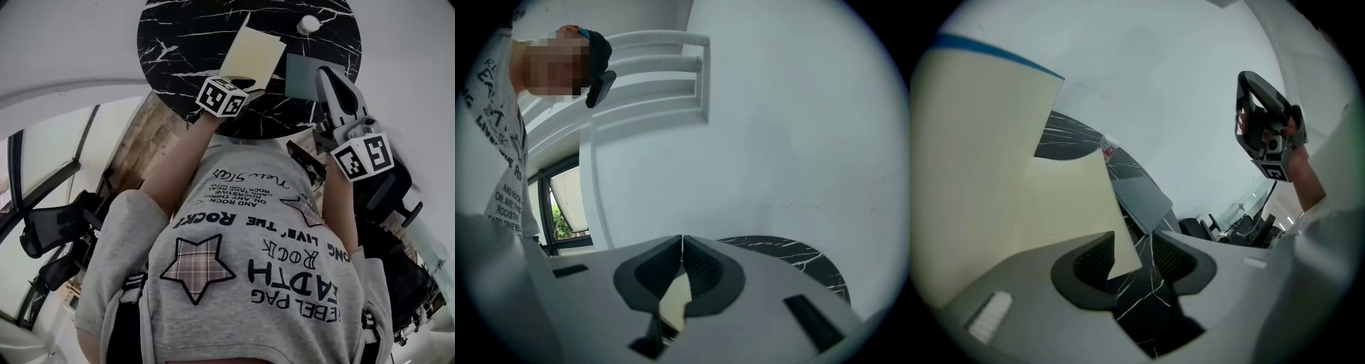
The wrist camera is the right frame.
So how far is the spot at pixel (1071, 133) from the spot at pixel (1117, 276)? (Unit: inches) ~16.5 inches
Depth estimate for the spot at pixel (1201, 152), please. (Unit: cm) The camera is 68.5 centimeters from the spot at pixel (1201, 152).
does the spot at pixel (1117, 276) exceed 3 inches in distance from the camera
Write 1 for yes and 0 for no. 1
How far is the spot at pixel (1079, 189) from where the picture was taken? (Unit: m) Close to 0.185 meters.
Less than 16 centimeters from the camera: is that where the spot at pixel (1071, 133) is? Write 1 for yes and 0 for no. 0
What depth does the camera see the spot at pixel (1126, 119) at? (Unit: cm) Roughly 51.8 centimeters.
